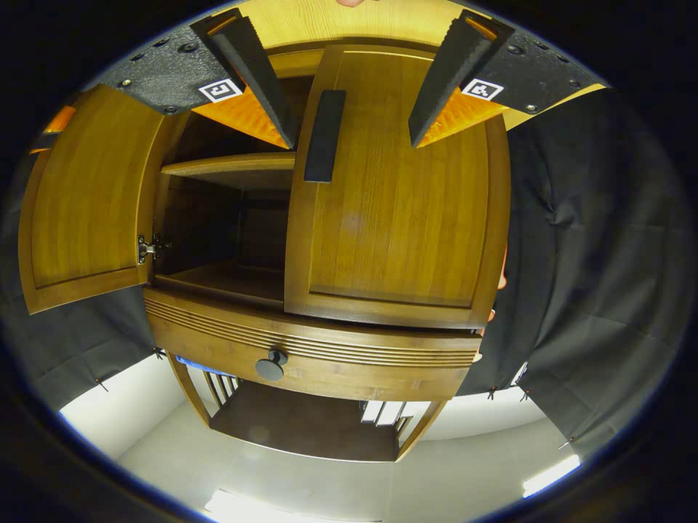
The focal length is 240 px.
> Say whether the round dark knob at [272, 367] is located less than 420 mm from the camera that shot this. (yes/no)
yes
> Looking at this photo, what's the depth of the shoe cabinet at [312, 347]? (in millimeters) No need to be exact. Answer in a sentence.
The shoe cabinet at [312, 347] appears at a camera distance of 281 mm.
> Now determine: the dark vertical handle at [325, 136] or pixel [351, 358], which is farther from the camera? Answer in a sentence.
Between the dark vertical handle at [325, 136] and pixel [351, 358], the one lying at greater depth is pixel [351, 358].
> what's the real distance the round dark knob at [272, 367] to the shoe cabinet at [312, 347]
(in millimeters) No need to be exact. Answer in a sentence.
Going straight from the round dark knob at [272, 367] to the shoe cabinet at [312, 347] covers 61 mm.
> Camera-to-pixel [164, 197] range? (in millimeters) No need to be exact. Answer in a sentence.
The estimated depth of pixel [164, 197] from the camera is 298 mm.
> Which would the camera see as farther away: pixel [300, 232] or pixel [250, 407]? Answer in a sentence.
Seen from the camera, of pixel [300, 232] and pixel [250, 407] the further one is pixel [250, 407].
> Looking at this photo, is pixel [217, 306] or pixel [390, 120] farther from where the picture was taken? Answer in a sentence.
Between pixel [217, 306] and pixel [390, 120], the more distant from the lens is pixel [217, 306].
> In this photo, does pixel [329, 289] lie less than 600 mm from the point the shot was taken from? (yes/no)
yes
